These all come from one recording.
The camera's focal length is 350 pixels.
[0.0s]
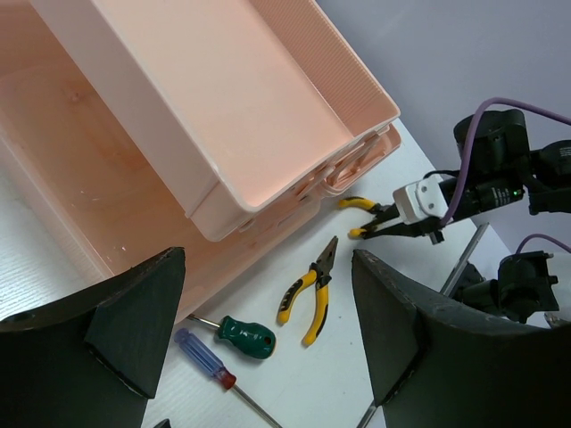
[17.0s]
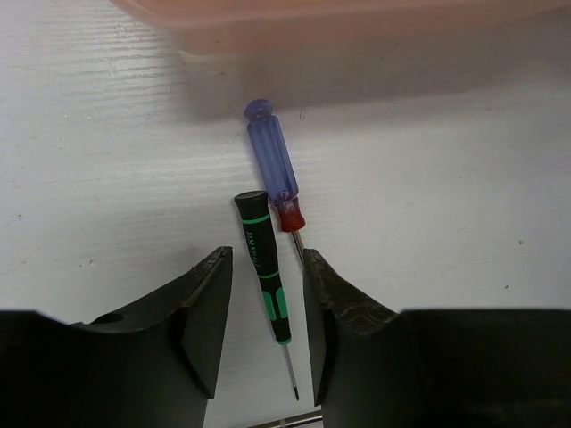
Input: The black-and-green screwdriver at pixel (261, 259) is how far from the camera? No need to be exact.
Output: 20 cm
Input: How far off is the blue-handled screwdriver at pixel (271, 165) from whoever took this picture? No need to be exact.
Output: 19 cm
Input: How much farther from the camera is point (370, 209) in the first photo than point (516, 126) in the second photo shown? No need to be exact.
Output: 34 cm
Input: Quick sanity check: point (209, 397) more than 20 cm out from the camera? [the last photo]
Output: no
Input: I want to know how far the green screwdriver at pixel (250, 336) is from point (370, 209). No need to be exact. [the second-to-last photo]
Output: 32 cm
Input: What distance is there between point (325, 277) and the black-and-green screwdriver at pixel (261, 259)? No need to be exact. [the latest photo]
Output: 9 cm
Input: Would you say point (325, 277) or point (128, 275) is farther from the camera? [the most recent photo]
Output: point (128, 275)
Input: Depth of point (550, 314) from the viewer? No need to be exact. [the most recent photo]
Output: 3 cm
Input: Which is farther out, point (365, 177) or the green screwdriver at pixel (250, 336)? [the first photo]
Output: point (365, 177)
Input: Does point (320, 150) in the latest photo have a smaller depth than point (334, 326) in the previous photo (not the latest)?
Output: yes
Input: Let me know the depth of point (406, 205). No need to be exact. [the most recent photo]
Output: 22 cm
